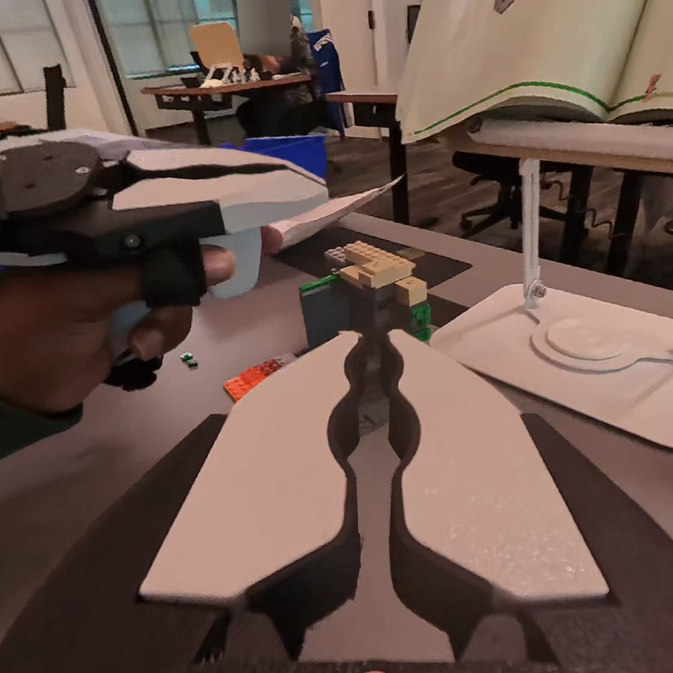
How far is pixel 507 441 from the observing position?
8.6 centimetres

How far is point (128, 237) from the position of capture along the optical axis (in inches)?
7.79

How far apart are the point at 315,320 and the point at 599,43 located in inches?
10.13

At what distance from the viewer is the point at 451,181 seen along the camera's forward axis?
12.306 ft

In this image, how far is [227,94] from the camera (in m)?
3.435

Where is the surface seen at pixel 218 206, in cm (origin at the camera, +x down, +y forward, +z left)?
(-5.2, 20.6, 4.7)

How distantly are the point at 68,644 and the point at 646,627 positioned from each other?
71 mm

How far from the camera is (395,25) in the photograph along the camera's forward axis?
5.043 metres

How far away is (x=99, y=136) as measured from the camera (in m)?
1.689

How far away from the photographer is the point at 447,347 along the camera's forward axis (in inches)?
16.13

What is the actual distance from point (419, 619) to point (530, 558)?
18.2 centimetres

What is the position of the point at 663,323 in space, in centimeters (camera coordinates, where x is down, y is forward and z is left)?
(-1.0, 39.5, -28.4)

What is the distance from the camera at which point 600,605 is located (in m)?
0.058

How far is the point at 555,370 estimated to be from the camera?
0.359 meters

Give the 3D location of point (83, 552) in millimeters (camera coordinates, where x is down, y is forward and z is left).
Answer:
(31, 70, 36)
